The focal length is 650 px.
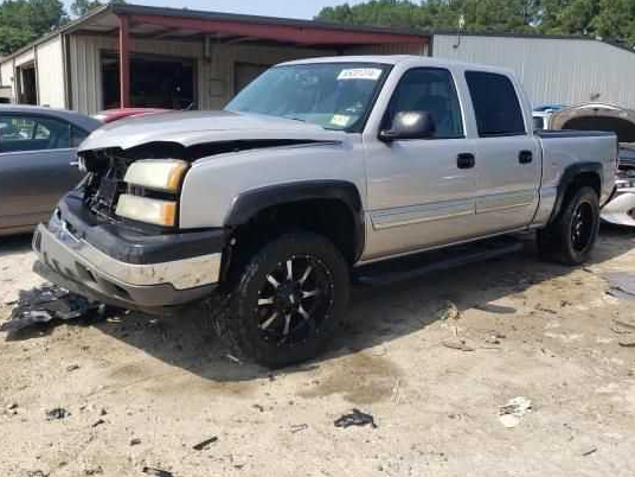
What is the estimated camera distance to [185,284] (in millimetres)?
3488

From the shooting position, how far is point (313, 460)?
3074 millimetres

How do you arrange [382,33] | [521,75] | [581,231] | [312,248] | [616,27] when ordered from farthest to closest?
[616,27] > [521,75] > [382,33] > [581,231] > [312,248]

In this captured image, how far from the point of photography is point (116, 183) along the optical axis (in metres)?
4.01

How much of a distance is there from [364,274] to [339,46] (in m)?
14.8

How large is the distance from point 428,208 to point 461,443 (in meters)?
1.92

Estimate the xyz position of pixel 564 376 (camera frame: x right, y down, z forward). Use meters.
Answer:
(1.58, 0.88, 4.10)

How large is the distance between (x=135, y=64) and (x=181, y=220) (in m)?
15.9

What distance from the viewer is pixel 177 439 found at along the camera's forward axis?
3234 mm

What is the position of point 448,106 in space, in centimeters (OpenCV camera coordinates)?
(102, -103, 506)

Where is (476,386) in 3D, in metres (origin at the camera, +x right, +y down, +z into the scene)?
(0.97, 0.90, 3.93)

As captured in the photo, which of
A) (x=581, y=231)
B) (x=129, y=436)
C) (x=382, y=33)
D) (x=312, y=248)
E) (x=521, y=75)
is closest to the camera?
(x=129, y=436)

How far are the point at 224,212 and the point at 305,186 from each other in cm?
55

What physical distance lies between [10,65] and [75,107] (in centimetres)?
1118

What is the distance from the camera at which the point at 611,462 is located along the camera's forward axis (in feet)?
10.2

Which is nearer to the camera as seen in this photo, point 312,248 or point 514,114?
point 312,248

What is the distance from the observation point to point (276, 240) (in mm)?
3836

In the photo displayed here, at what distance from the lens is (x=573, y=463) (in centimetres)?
308

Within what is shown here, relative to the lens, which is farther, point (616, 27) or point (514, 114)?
point (616, 27)

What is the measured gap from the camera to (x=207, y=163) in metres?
3.53

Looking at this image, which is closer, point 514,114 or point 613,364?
point 613,364

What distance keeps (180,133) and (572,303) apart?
12.6 feet

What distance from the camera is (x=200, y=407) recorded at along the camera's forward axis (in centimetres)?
355
